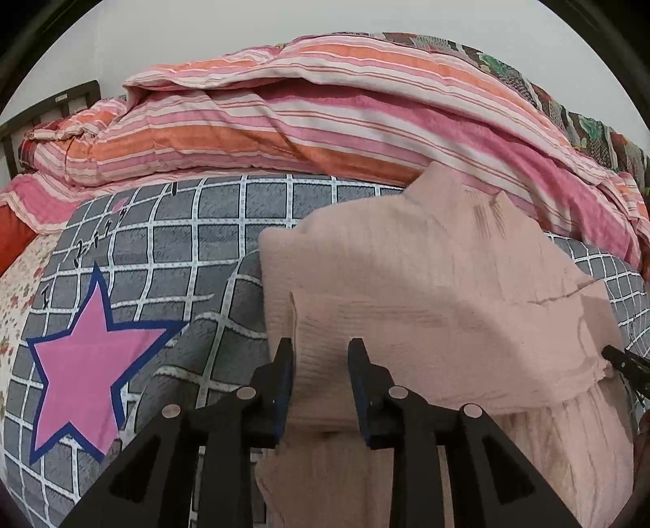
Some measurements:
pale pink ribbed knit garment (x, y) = (x=427, y=293)
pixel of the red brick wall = not in view
